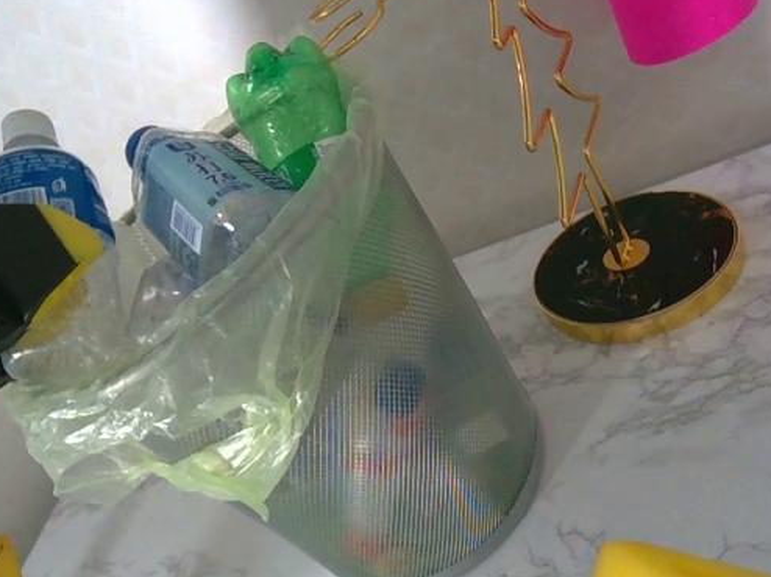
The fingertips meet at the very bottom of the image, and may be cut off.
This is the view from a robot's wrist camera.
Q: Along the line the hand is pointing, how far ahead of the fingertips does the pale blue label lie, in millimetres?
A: roughly 211 millimeters
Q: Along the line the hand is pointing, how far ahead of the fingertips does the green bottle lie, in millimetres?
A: roughly 270 millimeters
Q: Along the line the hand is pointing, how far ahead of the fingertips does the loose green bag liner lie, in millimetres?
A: roughly 164 millimeters
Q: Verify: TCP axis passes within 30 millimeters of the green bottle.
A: no
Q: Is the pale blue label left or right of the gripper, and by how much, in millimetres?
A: 52 millimeters to the left
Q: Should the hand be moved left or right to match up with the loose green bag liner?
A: left
